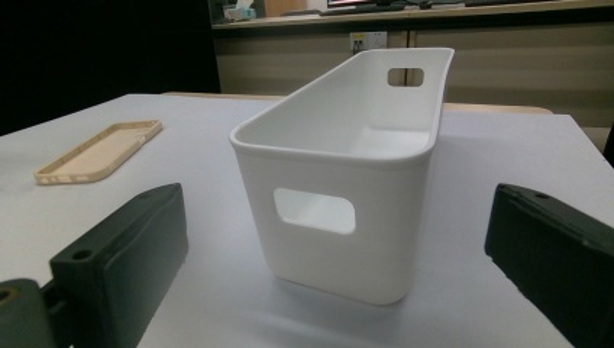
Q1. What's farther from the viewpoint: the spot at pixel 322,267 or the spot at pixel 480,216?
A1. The spot at pixel 480,216

Q2. What's farther from the viewpoint: the spot at pixel 19,86 or the spot at pixel 577,18?
A2. The spot at pixel 19,86

Q3. What's farther from the viewpoint: the spot at pixel 575,99 or the spot at pixel 126,67?
A3. The spot at pixel 126,67

Q4. Tell me the distance from the viewpoint to the spot at pixel 419,179.
A4. 5 inches

Q5. Determine the distance from the spot at pixel 419,179 to the spot at pixel 19,86.
A5. 59 inches

